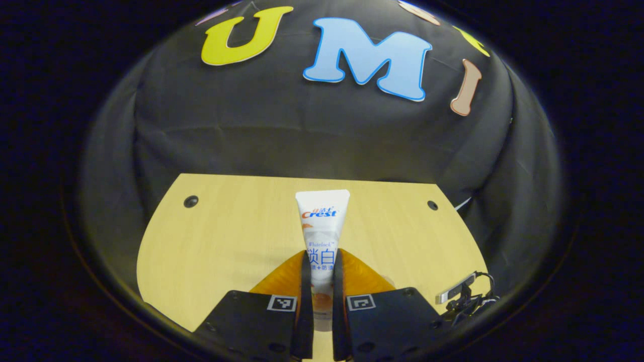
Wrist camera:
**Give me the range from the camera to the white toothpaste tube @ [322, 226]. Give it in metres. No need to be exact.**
0.11 metres

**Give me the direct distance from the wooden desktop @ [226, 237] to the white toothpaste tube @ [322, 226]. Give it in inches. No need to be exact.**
14 inches

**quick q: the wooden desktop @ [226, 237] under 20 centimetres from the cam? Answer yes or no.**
no

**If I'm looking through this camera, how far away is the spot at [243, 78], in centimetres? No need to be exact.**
37 centimetres

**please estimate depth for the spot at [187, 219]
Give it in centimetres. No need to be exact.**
36 centimetres

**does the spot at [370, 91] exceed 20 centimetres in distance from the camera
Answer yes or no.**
yes

